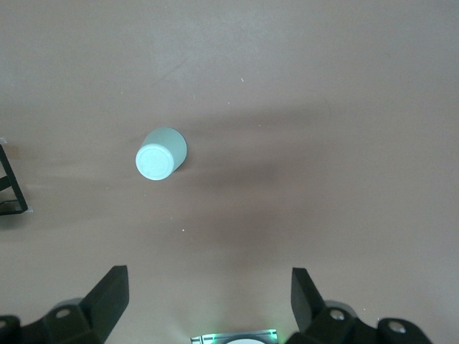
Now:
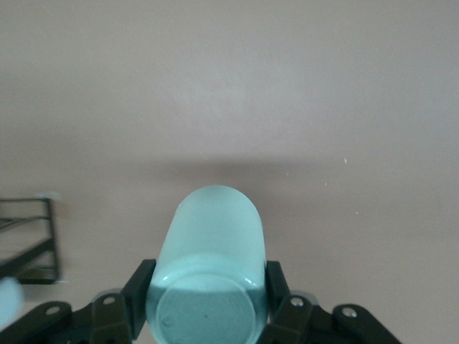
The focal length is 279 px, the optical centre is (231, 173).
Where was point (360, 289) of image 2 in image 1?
[272, 190]
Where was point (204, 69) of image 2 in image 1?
[102, 8]
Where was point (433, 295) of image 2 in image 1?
[332, 188]
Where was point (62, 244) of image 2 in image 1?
[19, 181]
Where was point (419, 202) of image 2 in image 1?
[312, 110]
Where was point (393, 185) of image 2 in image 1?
[287, 97]
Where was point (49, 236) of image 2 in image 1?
[6, 175]
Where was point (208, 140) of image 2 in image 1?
[120, 75]
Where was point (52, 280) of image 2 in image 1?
[20, 211]
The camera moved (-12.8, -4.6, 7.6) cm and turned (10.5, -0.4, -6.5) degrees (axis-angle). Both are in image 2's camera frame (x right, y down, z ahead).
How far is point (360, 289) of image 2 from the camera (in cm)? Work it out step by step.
Same point in image 1: (272, 190)
Lens distortion: small
Without the rotation = (272, 190) rotated by (-10.5, 0.4, 6.5) degrees = (270, 247)
Shift in x = 270 − 360 = -90 px
Pixels from centre = 270 − 231 = 39 px
Depth = (focal length × move right − pixels from centre × move ahead) / shift = (279 × (-12.8) − 39 × 7.6) / (-90) = (-3571.2 − 296.4) / (-90) = -3867.6 / (-90) = 43.0 cm
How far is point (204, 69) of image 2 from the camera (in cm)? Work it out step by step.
Same point in image 1: (102, 8)
Lens distortion: small
Without the rotation = (102, 8) rotated by (-10.5, 0.4, 6.5) degrees = (130, 59)
Shift in x = 130 − 204 = -74 px
Pixels from centre = 130 − 231 = -101 px
Depth = (focal length × move right − pixels from centre × move ahead) / shift = (279 × (-12.8) − (-101) × 7.6) / (-74) = (-3571.2 − (-767.6)) / (-74) = -2803.6 / (-74) = 37.9 cm
